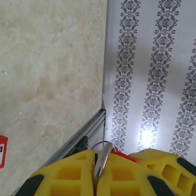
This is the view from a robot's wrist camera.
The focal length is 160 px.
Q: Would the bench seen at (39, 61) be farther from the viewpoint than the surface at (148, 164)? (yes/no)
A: Yes.
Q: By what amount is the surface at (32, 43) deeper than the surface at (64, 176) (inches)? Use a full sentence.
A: From the camera, the surface at (32, 43) is more distant than the surface at (64, 176) by 7.9 inches.
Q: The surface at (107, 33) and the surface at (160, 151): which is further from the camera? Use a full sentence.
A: In this photo, of the surface at (107, 33) and the surface at (160, 151), the more distant one is the surface at (107, 33).
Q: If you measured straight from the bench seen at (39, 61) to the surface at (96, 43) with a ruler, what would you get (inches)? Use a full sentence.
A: The real-world distance between the bench seen at (39, 61) and the surface at (96, 43) is approximately 11.3 inches.
